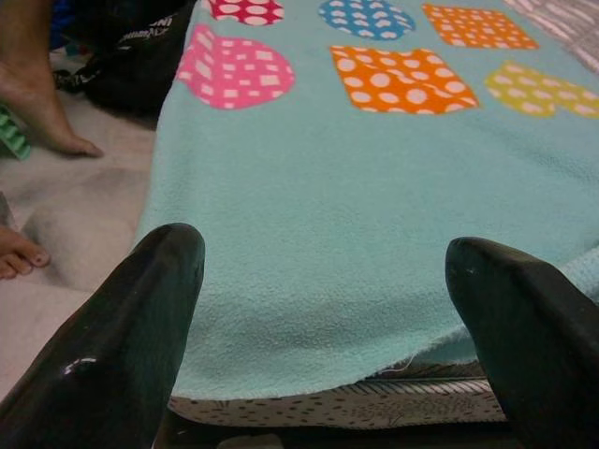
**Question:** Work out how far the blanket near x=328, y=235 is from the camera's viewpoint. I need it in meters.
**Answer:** 0.238

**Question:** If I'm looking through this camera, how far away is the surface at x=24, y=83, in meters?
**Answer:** 0.768

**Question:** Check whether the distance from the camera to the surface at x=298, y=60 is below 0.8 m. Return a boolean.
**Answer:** True

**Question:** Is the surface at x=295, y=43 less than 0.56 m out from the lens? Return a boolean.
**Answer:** True

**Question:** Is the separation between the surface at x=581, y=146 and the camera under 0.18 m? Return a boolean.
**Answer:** False

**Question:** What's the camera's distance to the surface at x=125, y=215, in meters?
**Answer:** 0.787

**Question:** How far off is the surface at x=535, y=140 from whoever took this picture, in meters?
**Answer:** 0.342

